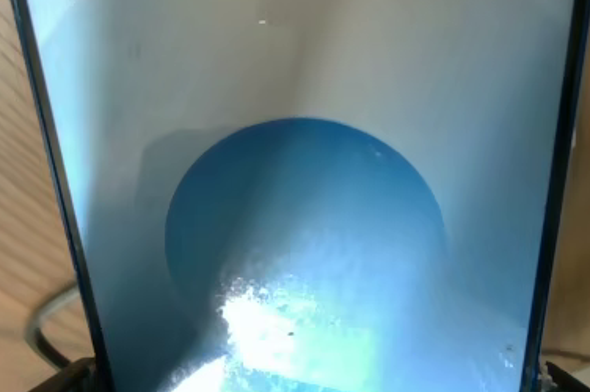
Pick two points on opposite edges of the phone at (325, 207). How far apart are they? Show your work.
Actual span ≈ 7.5 cm
Edges: (60, 207), (559, 207)
Apparent span = 559 − 60 = 499 px
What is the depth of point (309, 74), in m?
0.068
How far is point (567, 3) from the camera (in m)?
0.065
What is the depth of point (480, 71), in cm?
6.7
